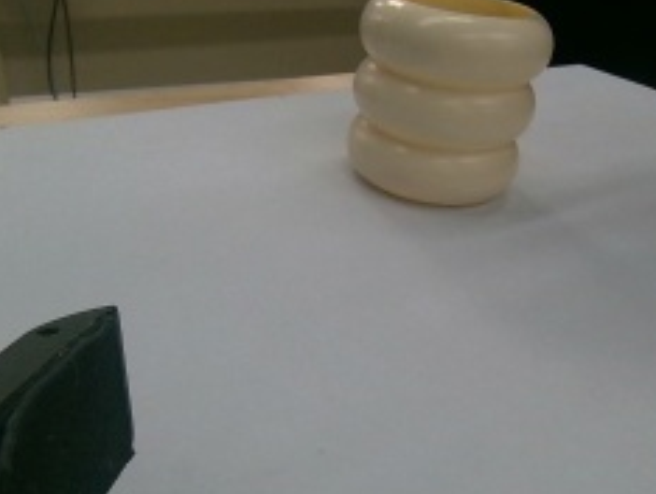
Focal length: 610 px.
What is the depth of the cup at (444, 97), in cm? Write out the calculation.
Actual size ≈ 9.9 cm
Edge pixels: (354, 84), (534, 110)
Size in the image = √((534 - 354)² + (110 - 84)²) = 182 px
Distance from the camera = focal length · actual size / size in the image = 610 · 9.9 / 182 = 33.2 cm
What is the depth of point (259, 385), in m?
0.215
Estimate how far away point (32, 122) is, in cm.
40.8
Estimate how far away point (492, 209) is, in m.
0.355
